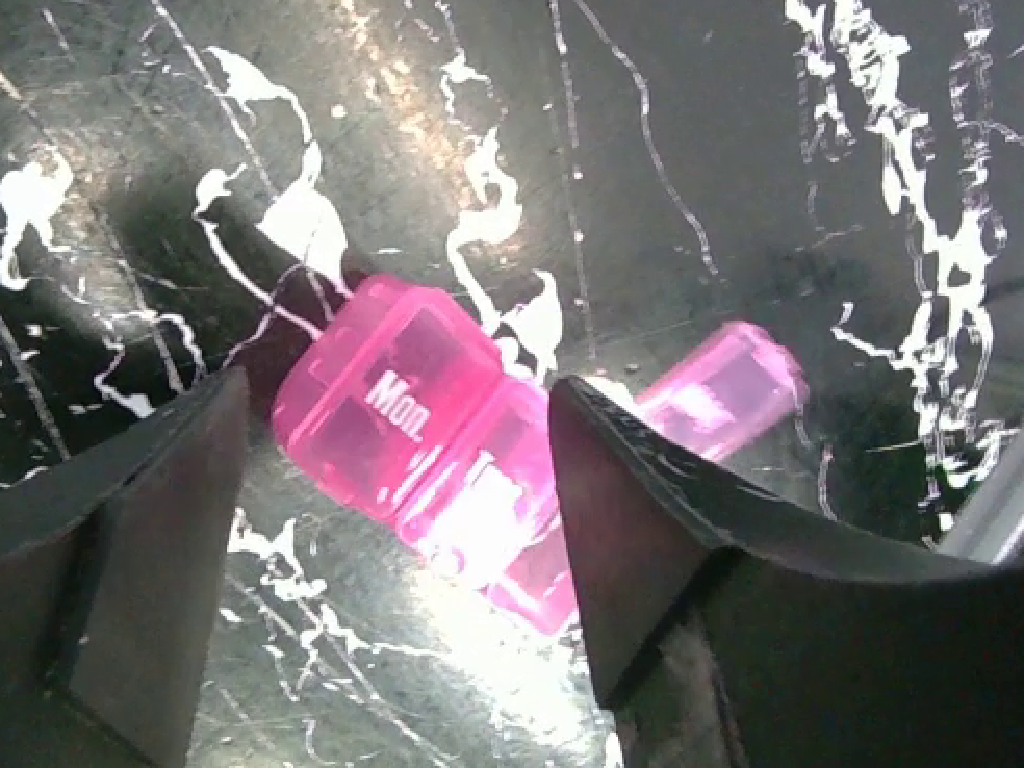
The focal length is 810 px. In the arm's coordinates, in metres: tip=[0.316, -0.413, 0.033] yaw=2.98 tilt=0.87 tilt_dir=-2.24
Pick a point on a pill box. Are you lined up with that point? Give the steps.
Pill box: pixel (413, 433)
Going straight down, the gripper lands at: (394, 391)
Offset right in the image ≈ -0.001 m
Offset up in the image ≈ -0.005 m
Image right, in the arm's axes = (cos(yaw), sin(yaw)) = (cos(2.98), sin(2.98)) = (-0.987, 0.161)
Image up, in the arm's axes = (-sin(yaw), cos(yaw)) = (-0.161, -0.987)
Move = offset right * image right + offset up * image up = -0.001 * (-0.987, 0.161) + (-0.005) * (-0.161, -0.987) = (0.002, 0.005) m
New position = tip + move = (0.316, -0.413) + (0.002, 0.005) = (0.318, -0.408) m
Length of the move = sqrt(0.002^2 + 0.005^2) = 0.005 m
Lined up (within 0.02 m)? 0.005 < 0.02, so yes
